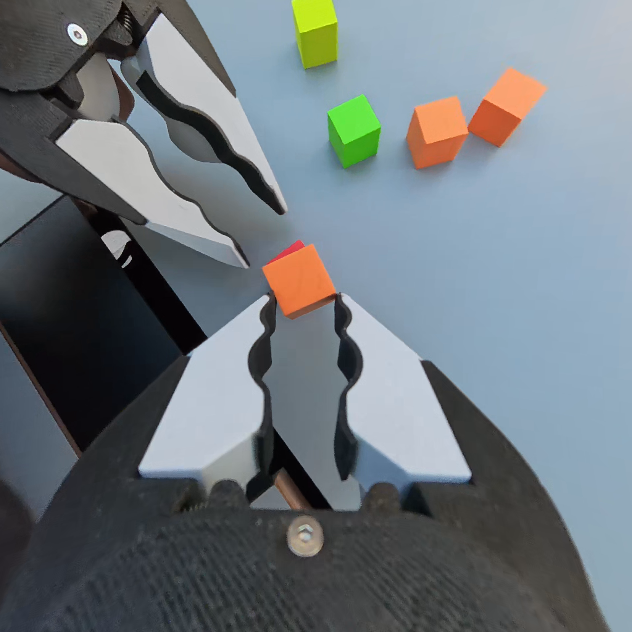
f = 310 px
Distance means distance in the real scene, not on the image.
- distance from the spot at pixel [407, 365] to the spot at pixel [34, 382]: 0.252 m
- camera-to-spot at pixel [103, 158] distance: 0.124 m
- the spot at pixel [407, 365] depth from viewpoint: 0.091 m
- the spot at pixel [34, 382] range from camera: 0.206 m
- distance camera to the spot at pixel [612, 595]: 0.169 m
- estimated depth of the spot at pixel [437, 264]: 0.203 m
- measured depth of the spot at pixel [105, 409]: 0.201 m
